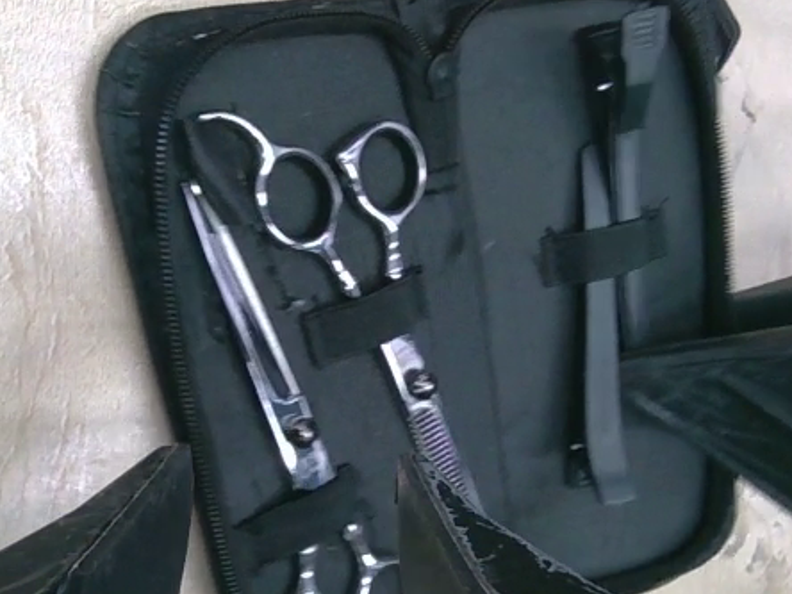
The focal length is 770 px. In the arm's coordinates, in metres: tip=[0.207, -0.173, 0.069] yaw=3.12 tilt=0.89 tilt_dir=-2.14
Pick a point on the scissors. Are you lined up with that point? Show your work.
Scissors: pixel (280, 400)
Spot straight below the gripper: (185, 415)
Offset right in the picture ~ 0.027 m
Offset up in the picture ~ 0.002 m
Picture right, in the arm's axes = (cos(yaw), sin(yaw)) = (cos(3.12), sin(3.12)) = (-1.000, 0.022)
Picture up, in the arm's axes = (-sin(yaw), cos(yaw)) = (-0.022, -1.000)
Move = offset right * picture right + offset up * picture up = 0.027 * (-1.000, 0.022) + 0.002 * (-0.022, -1.000) = (-0.027, -0.001) m
Target = tip + move = (0.207, -0.173) + (-0.027, -0.001) = (0.180, -0.174) m
Length of the move = sqrt((-0.027)**2 + (-0.001)**2) = 0.027 m
Lined up (within 0.02 m)? 0.027 >= 0.02, so no
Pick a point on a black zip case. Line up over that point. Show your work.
Black zip case: pixel (544, 66)
Spot straight below the gripper: (185, 415)
Offset right in the picture ~ 0.116 m
Offset up in the picture ~ 0.100 m
Picture right, in the arm's axes = (cos(yaw), sin(yaw)) = (cos(3.12), sin(3.12)) = (-1.000, 0.022)
Picture up, in the arm's axes = (-sin(yaw), cos(yaw)) = (-0.022, -1.000)
Move = offset right * picture right + offset up * picture up = 0.116 * (-1.000, 0.022) + 0.100 * (-0.022, -1.000) = (-0.118, -0.097) m
Target = tip + move = (0.207, -0.173) + (-0.118, -0.097) = (0.089, -0.270) m
Length of the move = sqrt((-0.118)**2 + (-0.097)**2) = 0.153 m
Lined up before moving (within 0.02 m)? 0.153 >= 0.02, so no
